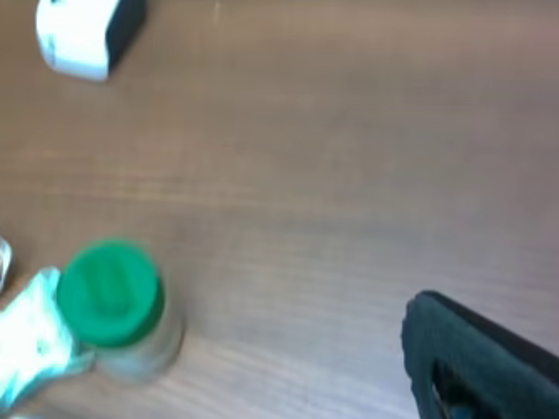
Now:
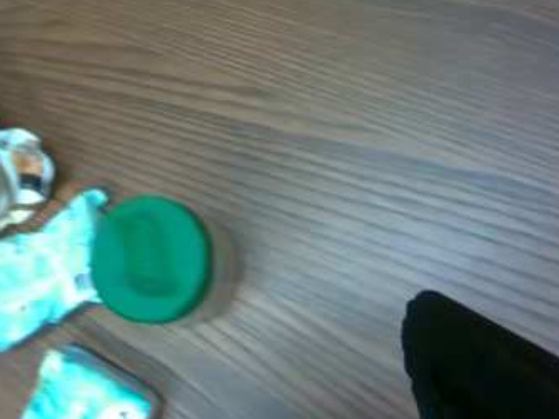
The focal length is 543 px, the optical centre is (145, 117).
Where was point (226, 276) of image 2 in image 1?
[174, 313]
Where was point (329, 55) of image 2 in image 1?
[236, 149]
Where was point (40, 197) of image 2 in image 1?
out of view
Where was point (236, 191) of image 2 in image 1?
[174, 258]
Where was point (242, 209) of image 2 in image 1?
[181, 272]
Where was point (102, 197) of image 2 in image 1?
[57, 278]
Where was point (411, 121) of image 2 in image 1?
[303, 187]
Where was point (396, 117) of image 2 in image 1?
[292, 186]
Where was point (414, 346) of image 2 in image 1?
on the gripper
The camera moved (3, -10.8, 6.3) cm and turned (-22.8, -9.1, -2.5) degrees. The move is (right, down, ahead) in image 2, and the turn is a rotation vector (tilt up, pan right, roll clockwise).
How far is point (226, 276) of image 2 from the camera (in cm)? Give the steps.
In image 1: (174, 313)
Lens distortion: small
Corrected for the turn = (174, 313) rotated by (22.8, 9.1, 2.5) degrees = (255, 93)
Disparity in y = 93 − 276 = -183 px
Pixels from centre = 93 − 117 = -24 px
Depth = (focal length × move down − pixels from centre × move ahead) / disparity = (543 × (-10.8) − (-24) × 6.3) / (-183) = (-5864.4 − (-151.2)) / (-183) = -5713.2 / (-183) = 31.2 cm
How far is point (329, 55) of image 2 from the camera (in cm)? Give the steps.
In image 1: (236, 149)
Lens distortion: small
Corrected for the turn = (236, 149) rotated by (22.8, 9.1, 2.5) degrees = (341, -72)
Disparity in y = -72 − 55 = -127 px
Pixels from centre = -72 − 117 = -189 px
Depth = (focal length × move down − pixels from centre × move ahead) / disparity = (543 × (-10.8) − (-189) × 6.3) / (-127) = (-5864.4 − (-1190.7)) / (-127) = -4673.7 / (-127) = 36.8 cm
